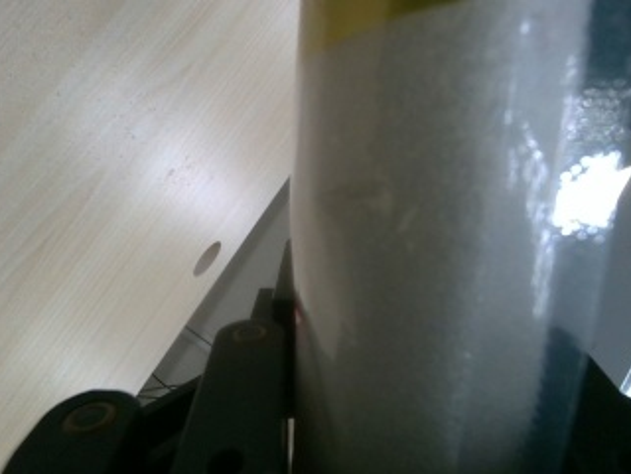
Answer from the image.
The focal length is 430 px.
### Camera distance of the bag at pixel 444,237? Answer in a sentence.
The bag at pixel 444,237 lies at roughly 2.1 inches from the camera.

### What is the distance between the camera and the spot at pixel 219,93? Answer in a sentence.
The camera is separated from the spot at pixel 219,93 by 12.9 inches.

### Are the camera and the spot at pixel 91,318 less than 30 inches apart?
yes

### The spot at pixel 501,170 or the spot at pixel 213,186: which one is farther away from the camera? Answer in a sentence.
Between the spot at pixel 501,170 and the spot at pixel 213,186, the object deeper in the scene is the spot at pixel 213,186.

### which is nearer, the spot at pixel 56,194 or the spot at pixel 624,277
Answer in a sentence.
In this photo, of the spot at pixel 56,194 and the spot at pixel 624,277, the one closer to the camera is the spot at pixel 56,194.

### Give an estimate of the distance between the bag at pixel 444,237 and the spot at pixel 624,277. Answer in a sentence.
The bag at pixel 444,237 and the spot at pixel 624,277 sit about 74.8 inches from each other.

